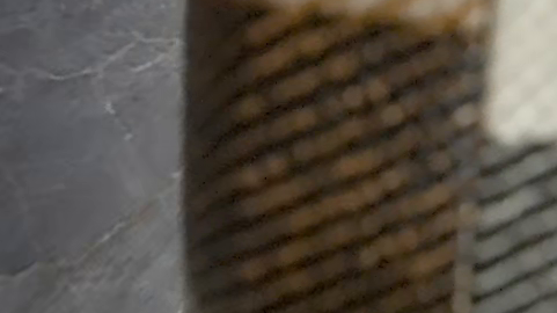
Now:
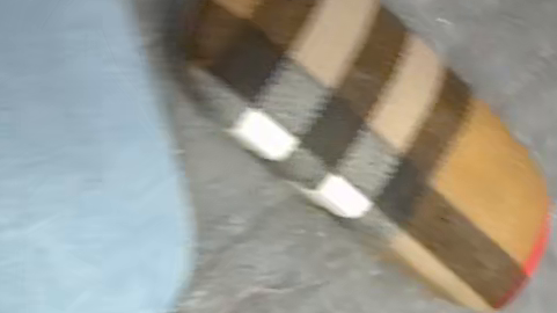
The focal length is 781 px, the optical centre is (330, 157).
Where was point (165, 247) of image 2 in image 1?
out of view
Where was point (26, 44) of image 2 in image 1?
out of view
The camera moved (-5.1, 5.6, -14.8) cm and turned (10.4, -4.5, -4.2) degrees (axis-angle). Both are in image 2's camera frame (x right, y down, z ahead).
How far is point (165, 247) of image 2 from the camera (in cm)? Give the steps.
Same point in image 1: out of view, so can't triangulate
Depth ~ 20.6 cm
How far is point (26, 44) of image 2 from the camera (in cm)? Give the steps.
Same point in image 1: out of view, so can't triangulate
Depth ~ 18.3 cm
